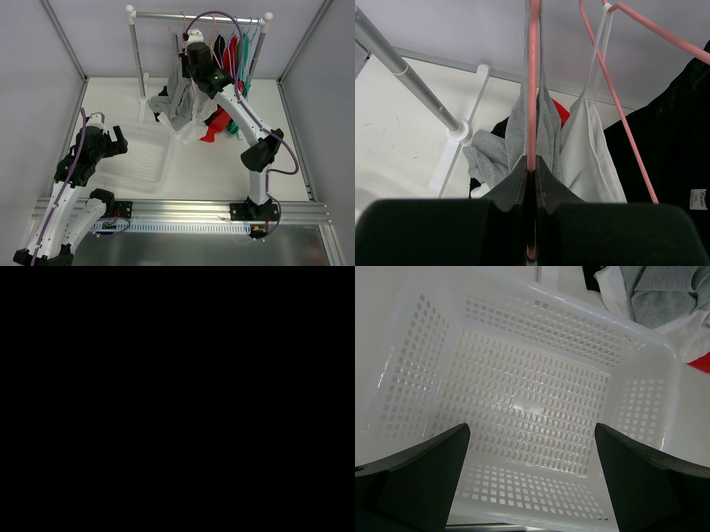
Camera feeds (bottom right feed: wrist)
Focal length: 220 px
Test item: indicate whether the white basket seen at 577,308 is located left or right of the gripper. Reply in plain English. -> My answer: right.
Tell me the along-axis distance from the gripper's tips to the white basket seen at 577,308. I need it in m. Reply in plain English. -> Looks like 0.170 meters.
